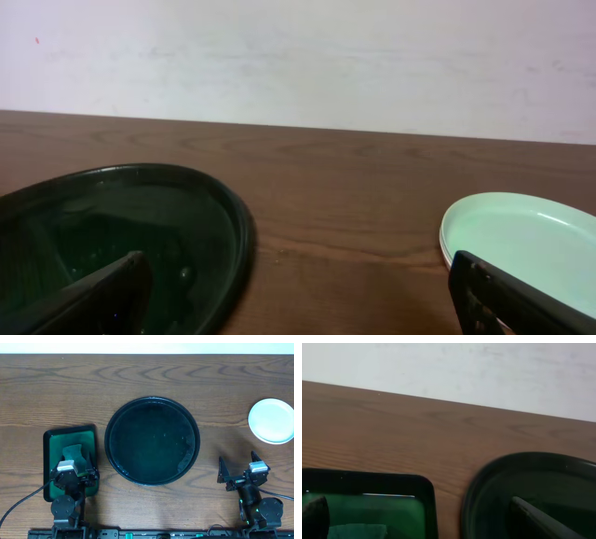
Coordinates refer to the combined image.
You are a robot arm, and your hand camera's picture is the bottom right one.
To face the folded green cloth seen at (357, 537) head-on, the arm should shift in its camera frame down.
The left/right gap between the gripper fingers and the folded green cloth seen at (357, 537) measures 6.6 cm left.
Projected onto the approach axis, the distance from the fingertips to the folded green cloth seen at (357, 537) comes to 9.2 cm.
